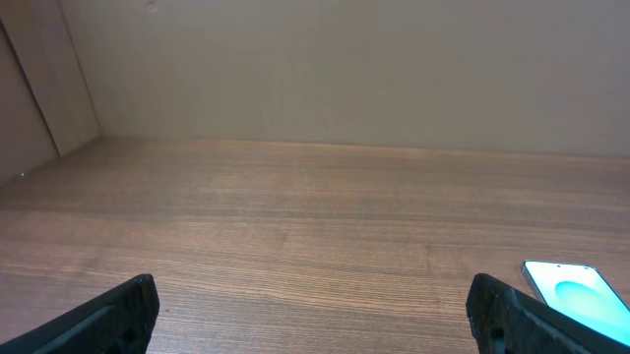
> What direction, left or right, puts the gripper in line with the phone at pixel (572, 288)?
right
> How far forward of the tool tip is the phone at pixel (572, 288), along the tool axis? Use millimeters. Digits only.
159
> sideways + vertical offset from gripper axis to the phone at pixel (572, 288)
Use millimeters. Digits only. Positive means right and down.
251, 160
